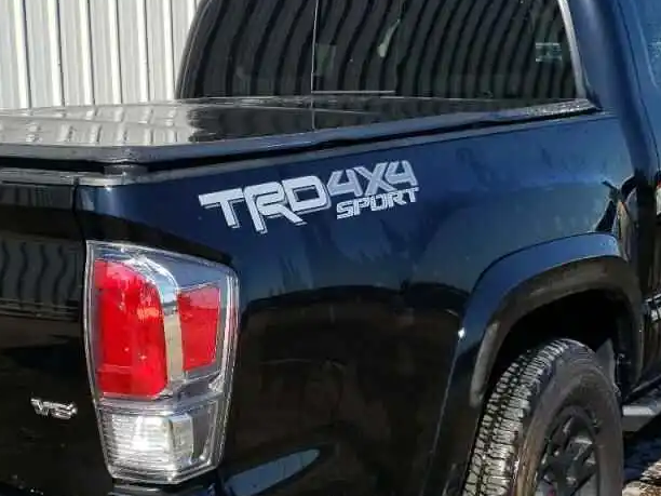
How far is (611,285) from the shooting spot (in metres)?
2.98

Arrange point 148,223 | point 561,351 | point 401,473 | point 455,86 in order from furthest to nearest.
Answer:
point 455,86 → point 561,351 → point 401,473 → point 148,223

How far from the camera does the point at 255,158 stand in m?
2.02

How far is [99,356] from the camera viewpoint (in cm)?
181

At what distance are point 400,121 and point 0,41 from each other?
5620 millimetres

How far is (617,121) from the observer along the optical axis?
317 centimetres

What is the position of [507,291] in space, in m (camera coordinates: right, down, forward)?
(0.42, 0.10, 2.50)

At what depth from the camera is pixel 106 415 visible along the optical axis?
72.0 inches

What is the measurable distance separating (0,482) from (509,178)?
4.59 ft

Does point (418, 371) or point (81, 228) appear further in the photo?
point (418, 371)

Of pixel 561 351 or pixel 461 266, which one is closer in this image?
pixel 461 266

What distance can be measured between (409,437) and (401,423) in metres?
0.05

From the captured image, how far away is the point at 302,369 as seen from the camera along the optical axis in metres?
2.00

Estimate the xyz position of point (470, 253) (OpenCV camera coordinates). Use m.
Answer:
(0.32, 0.01, 2.41)

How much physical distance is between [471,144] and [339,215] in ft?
1.88

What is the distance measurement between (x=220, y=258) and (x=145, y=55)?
7038 mm

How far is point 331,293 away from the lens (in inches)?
80.4

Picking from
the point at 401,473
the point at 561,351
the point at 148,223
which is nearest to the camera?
the point at 148,223

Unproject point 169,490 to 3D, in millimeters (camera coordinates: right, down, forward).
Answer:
(-292, 437, 1830)

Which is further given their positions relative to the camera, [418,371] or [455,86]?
[455,86]

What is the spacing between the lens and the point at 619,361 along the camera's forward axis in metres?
3.26

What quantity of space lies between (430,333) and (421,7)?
1.66 m

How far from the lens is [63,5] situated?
7.80 metres
